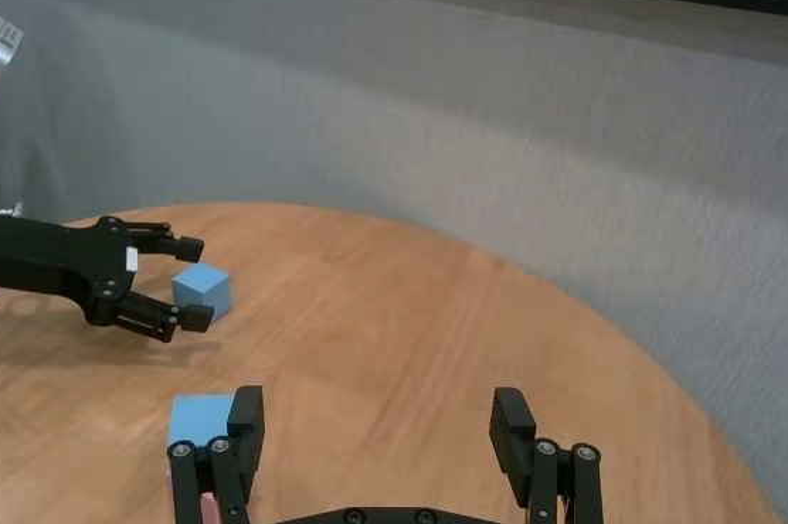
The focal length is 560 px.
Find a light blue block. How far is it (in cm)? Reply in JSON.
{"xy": [201, 283], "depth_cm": 39.9}
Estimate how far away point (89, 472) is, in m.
0.294
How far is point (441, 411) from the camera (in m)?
0.354
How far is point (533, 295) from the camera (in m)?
0.479
